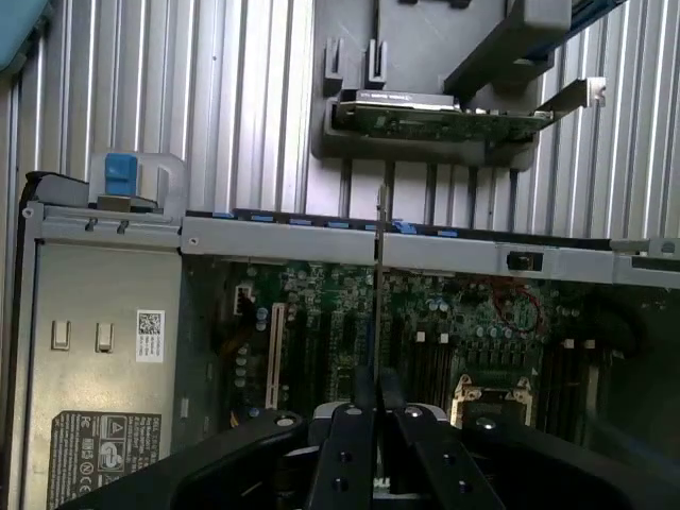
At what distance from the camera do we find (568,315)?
38.3 centimetres

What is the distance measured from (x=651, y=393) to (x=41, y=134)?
1.758ft

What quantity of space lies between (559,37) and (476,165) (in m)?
0.141

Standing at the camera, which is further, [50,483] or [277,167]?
[277,167]

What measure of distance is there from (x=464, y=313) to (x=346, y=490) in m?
0.316

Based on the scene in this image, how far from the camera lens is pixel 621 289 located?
0.353 metres

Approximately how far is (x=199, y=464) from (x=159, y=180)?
0.319 m

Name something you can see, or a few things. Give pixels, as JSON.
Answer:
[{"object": "ram", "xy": [379, 288]}]

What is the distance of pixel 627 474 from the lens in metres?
0.079

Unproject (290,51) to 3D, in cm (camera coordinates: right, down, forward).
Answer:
(-4.3, -18.4, 36.7)

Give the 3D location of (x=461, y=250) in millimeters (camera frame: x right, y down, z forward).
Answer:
(63, -5, 214)

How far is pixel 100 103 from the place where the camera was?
1.144ft

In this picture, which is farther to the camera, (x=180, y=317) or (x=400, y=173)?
(x=400, y=173)

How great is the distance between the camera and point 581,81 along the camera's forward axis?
0.882 feet

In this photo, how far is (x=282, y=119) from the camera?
368 mm

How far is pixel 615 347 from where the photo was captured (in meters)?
0.357

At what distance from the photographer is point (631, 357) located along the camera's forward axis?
0.345m

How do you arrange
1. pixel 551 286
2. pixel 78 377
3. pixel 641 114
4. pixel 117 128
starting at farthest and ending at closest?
pixel 641 114 → pixel 551 286 → pixel 117 128 → pixel 78 377
